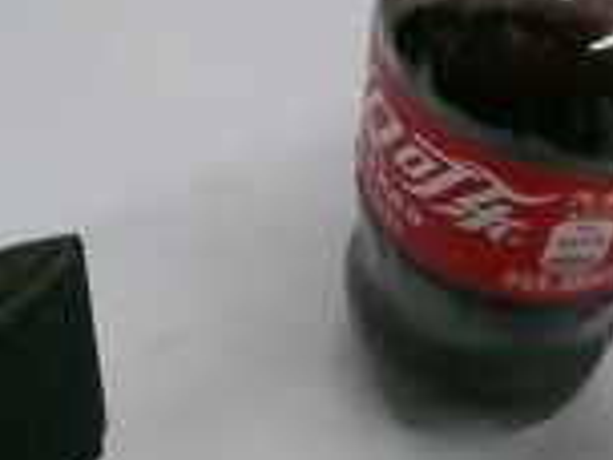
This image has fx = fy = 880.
how far away is the spot at (106, 10) from the camera in this shot -> 11.1 inches.
how far away is the spot at (453, 94) from the camera in this shot -> 5.2 inches.
how far away is the spot at (352, 320) from the camera in this shot -> 7.9 inches.
how far away is the spot at (494, 30) from the camera in this shot -> 5.0 inches.
